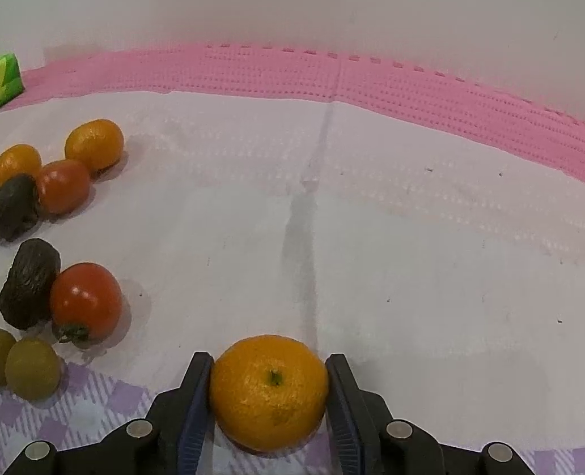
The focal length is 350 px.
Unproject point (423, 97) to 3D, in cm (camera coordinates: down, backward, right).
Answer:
(-13.9, -30.7, 12.9)

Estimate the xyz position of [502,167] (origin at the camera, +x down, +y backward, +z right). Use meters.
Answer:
(-0.060, -0.239, 0.167)

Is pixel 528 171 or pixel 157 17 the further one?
pixel 157 17

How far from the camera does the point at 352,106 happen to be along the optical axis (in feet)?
0.898

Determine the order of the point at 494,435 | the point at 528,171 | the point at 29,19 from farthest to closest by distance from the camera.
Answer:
the point at 29,19
the point at 528,171
the point at 494,435

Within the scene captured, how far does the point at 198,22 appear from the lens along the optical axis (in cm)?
36.3

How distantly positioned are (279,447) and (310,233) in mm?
103

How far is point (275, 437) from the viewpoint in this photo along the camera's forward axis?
0.089 m

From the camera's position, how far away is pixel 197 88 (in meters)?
0.289

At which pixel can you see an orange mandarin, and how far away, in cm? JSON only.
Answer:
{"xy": [268, 393], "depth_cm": 9.1}

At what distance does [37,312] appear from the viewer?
4.25 inches

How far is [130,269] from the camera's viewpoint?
0.149m

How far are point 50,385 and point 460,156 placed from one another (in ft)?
0.929

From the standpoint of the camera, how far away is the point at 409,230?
0.178 m

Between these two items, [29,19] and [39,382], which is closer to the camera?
[39,382]

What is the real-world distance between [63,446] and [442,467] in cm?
12.5

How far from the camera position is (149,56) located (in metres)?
0.365

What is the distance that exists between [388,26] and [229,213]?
32.0 centimetres
